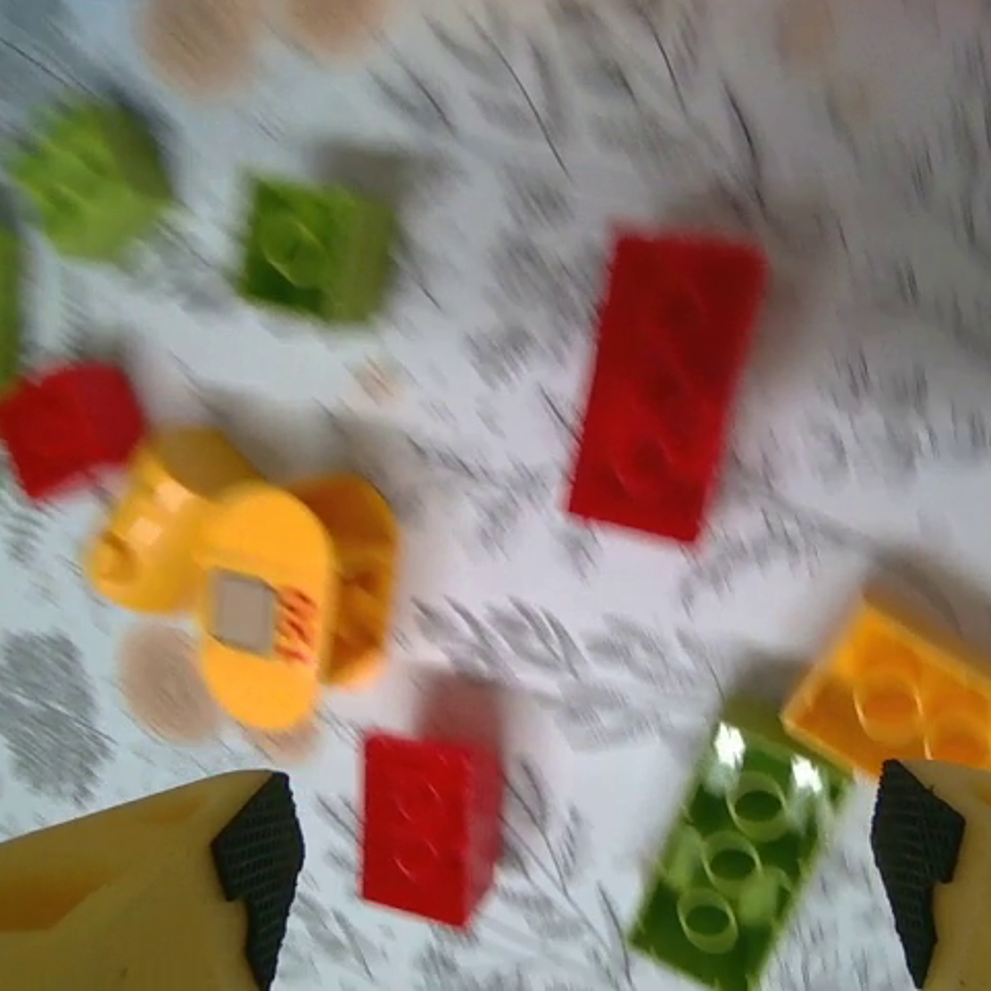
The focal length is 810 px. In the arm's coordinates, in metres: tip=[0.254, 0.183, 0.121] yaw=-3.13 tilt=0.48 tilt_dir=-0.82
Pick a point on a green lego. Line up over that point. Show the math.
Green lego: at (750, 830)
Spot straight below the gripper: (726, 602)
Error right in the image ≈ 0.008 m
Error up in the image ≈ -0.048 m
Image right, in the arm's axes = (cos(yaw), sin(yaw)) = (cos(-3.13), sin(-3.13)) = (-1.000, -0.012)
Image up, in the arm's axes = (-sin(yaw), cos(yaw)) = (0.012, -1.000)
Move = error right × image right + error up × image up = 0.008 × (-1.000, -0.012) + (-0.048) × (0.012, -1.000) = (-0.009, 0.048) m
New position = tip + move = (0.254, 0.183) + (-0.009, 0.048) = (0.245, 0.231) m
Distance to move = √((-0.009)² + 0.048²) = 0.049 m
Lined up before the move (within 0.02 m)? 0.049 ≥ 0.02, so no
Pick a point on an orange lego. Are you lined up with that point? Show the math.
Orange lego: at (903, 692)
Spot straight below the gripper: (726, 602)
Error right in the image ≈ 0.039 m
Error up in the image ≈ -0.013 m
Image right, in the arm's axes = (cos(yaw), sin(yaw)) = (cos(-3.13), sin(-3.13)) = (-1.000, -0.012)
Image up, in the arm's axes = (-sin(yaw), cos(yaw)) = (0.012, -1.000)
Move = error right × image right + error up × image up = 0.039 × (-1.000, -0.012) + (-0.013) × (0.012, -1.000) = (-0.039, 0.013) m
New position = tip + move = (0.254, 0.183) + (-0.039, 0.013) = (0.215, 0.196) m
Distance to move = √((-0.039)² + 0.013²) = 0.041 m
Lined up (within 0.02 m)? 0.041 ≥ 0.02, so no
